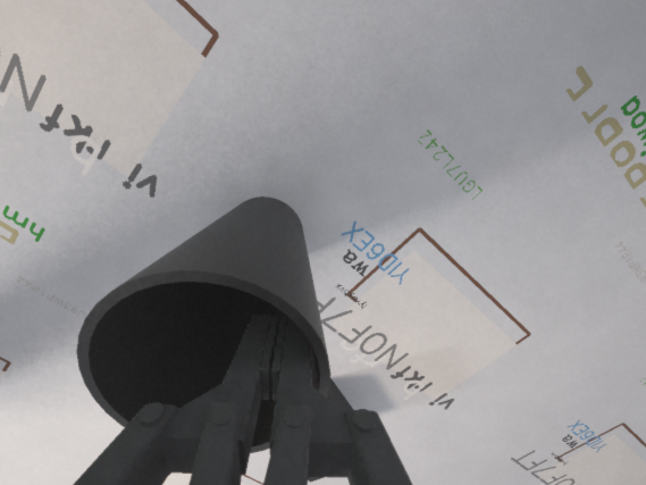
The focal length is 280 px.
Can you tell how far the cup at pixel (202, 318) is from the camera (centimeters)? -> approx. 13.1 cm
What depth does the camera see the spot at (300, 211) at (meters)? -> approx. 0.179 m
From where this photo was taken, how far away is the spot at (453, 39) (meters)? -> approx. 0.146 m
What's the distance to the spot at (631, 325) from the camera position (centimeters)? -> approx. 22.6 cm
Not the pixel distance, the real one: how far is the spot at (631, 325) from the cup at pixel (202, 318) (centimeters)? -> approx. 30.8 cm
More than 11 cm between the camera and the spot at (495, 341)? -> yes
